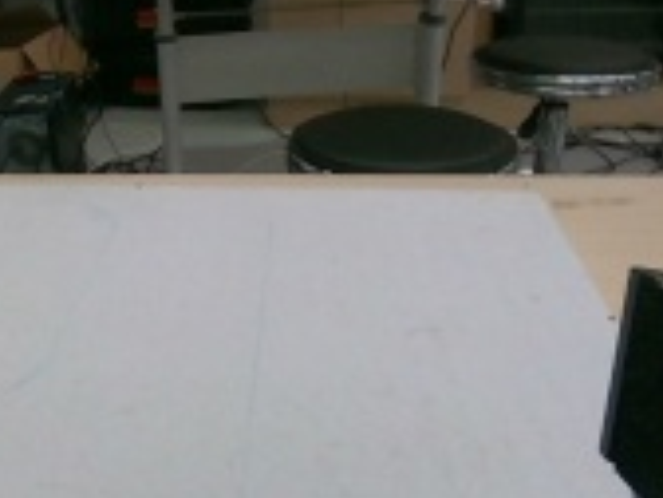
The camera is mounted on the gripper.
Operator: Any idea how far pixel column 376, row 120 is from pixel column 542, row 357?
A. 1058 millimetres
B. 1558 millimetres
C. 719 millimetres
Robot: A.
Operator: Out of pixel column 554, row 73 and pixel column 294, row 290, which one is the farther away?
A. pixel column 554, row 73
B. pixel column 294, row 290
Robot: A.
Operator: At what distance from the camera does pixel column 491, row 282 appear?
A. 212 millimetres
B. 349 millimetres
Robot: B.
Operator: What is the depth value of pixel column 542, row 357?
A. 151 millimetres
B. 427 millimetres
C. 213 millimetres
D. 302 millimetres
Robot: D.
Operator: Roughly how much farther back than pixel column 649, row 409 is pixel column 361, row 416?
A. 98 millimetres
B. 273 millimetres
C. 164 millimetres
Robot: C.
Operator: Determine the distance from pixel column 649, row 409 to pixel column 361, row 416.
A. 84 millimetres
B. 169 millimetres
C. 341 millimetres
Robot: B.
Operator: Depth of pixel column 376, row 120 from the viewer?
A. 675 millimetres
B. 1335 millimetres
Robot: B.
Operator: Estimate, in the real 3D scene, the distance from pixel column 554, row 73 to pixel column 294, row 290.
A. 2800 millimetres
B. 1312 millimetres
Robot: B.
